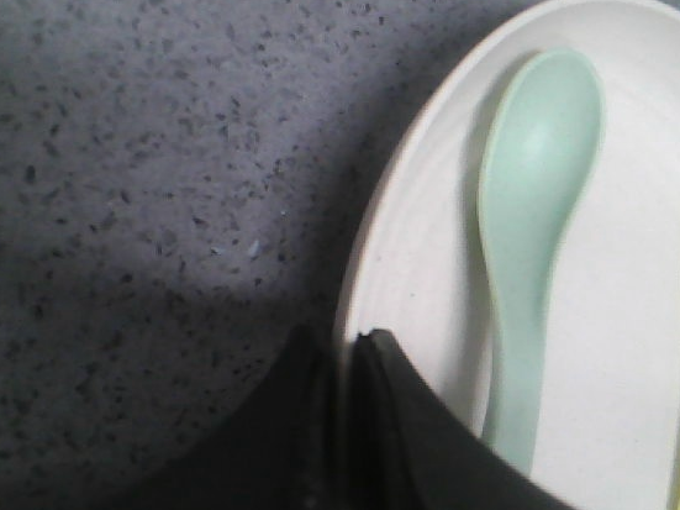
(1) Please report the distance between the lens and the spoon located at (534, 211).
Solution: About 6.8 inches.
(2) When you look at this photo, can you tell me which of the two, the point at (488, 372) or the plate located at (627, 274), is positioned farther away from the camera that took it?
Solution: The plate located at (627, 274).
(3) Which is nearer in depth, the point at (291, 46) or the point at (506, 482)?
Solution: The point at (506, 482).
